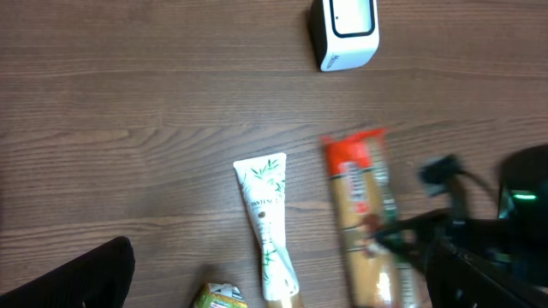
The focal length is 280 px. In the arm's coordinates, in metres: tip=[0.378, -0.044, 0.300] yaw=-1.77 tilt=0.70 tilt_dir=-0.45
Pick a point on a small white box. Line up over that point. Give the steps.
Small white box: pixel (343, 33)
Where the gripper would land: (227, 225)
Gap right in the image: about 0.152 m
Gap up in the image: about 0.281 m
Image right, in the arm's axes = (cos(yaw), sin(yaw)) = (cos(-1.77), sin(-1.77)) = (-0.198, -0.980)
Image up, in the arm's axes = (-sin(yaw), cos(yaw)) = (0.980, -0.198)
Move = gap right * image right + gap up * image up = 0.152 * (-0.198, -0.980) + 0.281 * (0.980, -0.198) = (0.245, -0.205) m
New position = tip + move = (0.378, -0.044) + (0.245, -0.205) = (0.623, -0.249) m
Distance to move = sqrt(0.245^2 + (-0.205)^2) = 0.319 m
Already lined up (within 0.02 m)? 0.319 >= 0.02, so no
